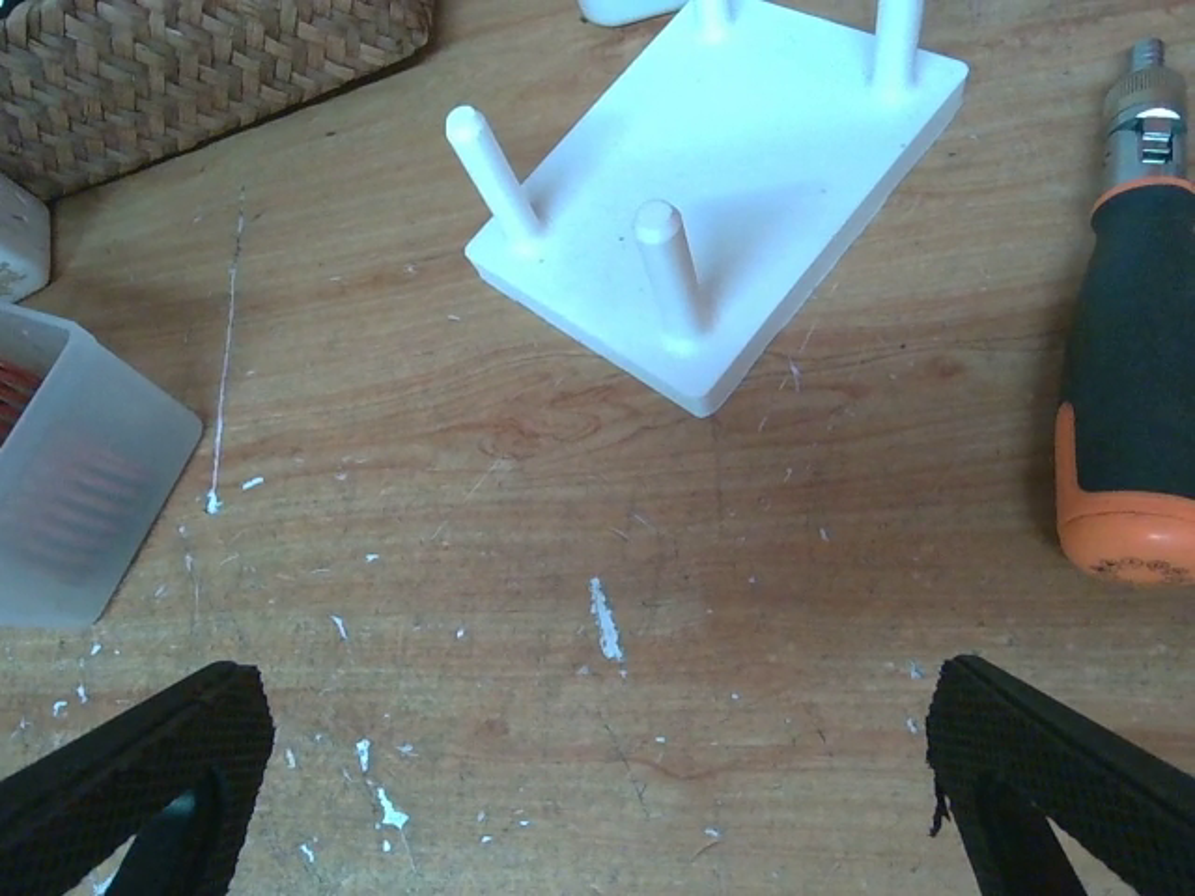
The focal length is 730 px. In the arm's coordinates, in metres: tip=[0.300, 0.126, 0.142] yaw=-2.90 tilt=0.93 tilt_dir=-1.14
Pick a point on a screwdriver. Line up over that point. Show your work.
Screwdriver: at (1126, 402)
Spot straight below the gripper: (716, 741)
Error right in the image ≈ 0.113 m
Error up in the image ≈ 0.076 m
Image right, in the arm's axes = (cos(yaw), sin(yaw)) = (cos(-2.90), sin(-2.90)) = (-0.971, -0.239)
Image up, in the arm's axes = (-sin(yaw), cos(yaw)) = (0.239, -0.971)
Move = error right × image right + error up × image up = 0.113 × (-0.971, -0.239) + 0.076 × (0.239, -0.971) = (-0.092, -0.101) m
Target = tip + move = (0.300, 0.126) + (-0.092, -0.101) = (0.208, 0.025) m
Length of the move = √((-0.092)² + (-0.101)²) = 0.137 m
Lined up to begin with (within 0.02 m)? 0.137 ≥ 0.02, so no
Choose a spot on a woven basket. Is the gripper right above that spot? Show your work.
Woven basket: at (114, 84)
Spot straight below the gripper: (716, 741)
Error right in the image ≈ -0.256 m
Error up in the image ≈ 0.286 m
Image right, in the arm's axes = (cos(yaw), sin(yaw)) = (cos(-2.90), sin(-2.90)) = (-0.971, -0.239)
Image up, in the arm's axes = (-sin(yaw), cos(yaw)) = (0.239, -0.971)
Move = error right × image right + error up × image up = -0.256 × (-0.971, -0.239) + 0.286 × (0.239, -0.971) = (0.317, -0.217) m
Target = tip + move = (0.300, 0.126) + (0.317, -0.217) = (0.617, -0.091) m
Length of the move = √(0.317² + (-0.217)²) = 0.384 m
Lined up (within 0.02 m)? 0.384 ≥ 0.02, so no
